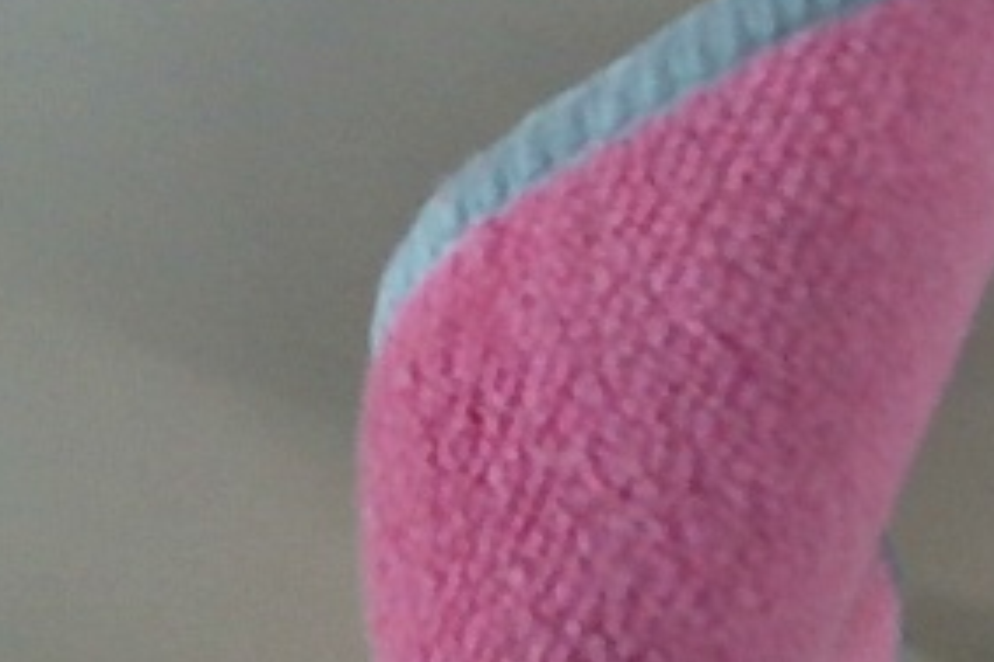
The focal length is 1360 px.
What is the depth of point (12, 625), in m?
0.46
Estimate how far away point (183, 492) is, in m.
0.39
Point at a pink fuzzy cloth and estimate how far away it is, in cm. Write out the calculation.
Pixel: (673, 316)
Opposite edges: (373, 372), (885, 530)
Size in the image = sqrt((885 - 373)^2 + (530 - 372)^2) = 536 px
Real size: about 5.8 cm
Depth = focal length * real size / size in the image = 1360 * 5.8 / 536 = 14.7 cm
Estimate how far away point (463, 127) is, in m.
0.29
